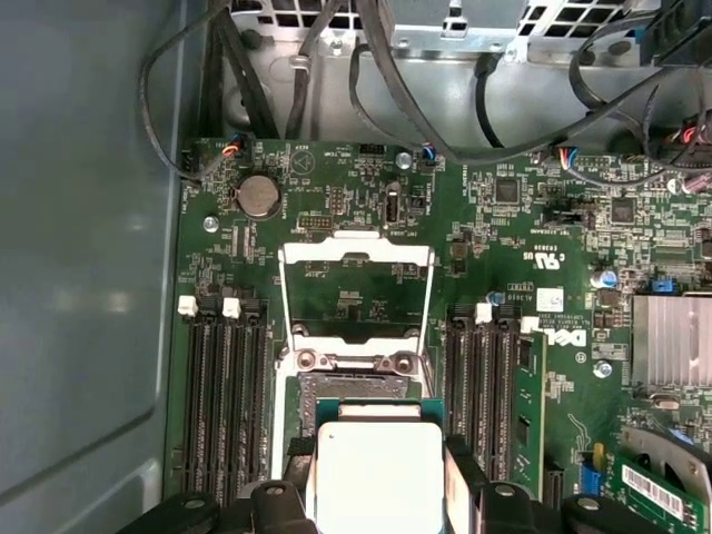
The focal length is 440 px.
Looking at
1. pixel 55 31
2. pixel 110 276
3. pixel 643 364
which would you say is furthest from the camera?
pixel 643 364

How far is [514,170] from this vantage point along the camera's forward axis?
0.22 meters

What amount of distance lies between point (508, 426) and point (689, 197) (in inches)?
5.72

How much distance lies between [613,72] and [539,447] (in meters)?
0.20

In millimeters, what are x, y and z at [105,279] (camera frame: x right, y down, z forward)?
(-92, 3, 163)

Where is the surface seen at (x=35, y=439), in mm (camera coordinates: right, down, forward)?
(-94, 50, 129)

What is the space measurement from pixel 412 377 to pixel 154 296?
127mm

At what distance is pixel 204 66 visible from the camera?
0.23 m

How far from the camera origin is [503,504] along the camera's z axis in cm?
9.9

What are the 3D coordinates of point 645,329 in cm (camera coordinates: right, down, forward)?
(13.9, 2.8, 20.9)

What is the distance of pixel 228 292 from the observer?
0.21 m

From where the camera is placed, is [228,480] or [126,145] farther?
[228,480]

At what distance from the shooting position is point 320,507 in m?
0.15

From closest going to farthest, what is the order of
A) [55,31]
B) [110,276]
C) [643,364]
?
[55,31] < [110,276] < [643,364]

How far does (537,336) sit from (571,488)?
8.4 cm

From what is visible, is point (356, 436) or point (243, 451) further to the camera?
point (243, 451)

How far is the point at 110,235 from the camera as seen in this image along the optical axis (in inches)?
6.48

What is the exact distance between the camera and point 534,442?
18.5 centimetres

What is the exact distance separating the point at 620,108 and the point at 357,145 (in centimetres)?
13.5

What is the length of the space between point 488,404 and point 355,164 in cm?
13.3

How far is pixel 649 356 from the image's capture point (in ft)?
0.66

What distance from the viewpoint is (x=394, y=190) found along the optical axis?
8.20 inches

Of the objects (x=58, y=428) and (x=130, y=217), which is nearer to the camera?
(x=58, y=428)
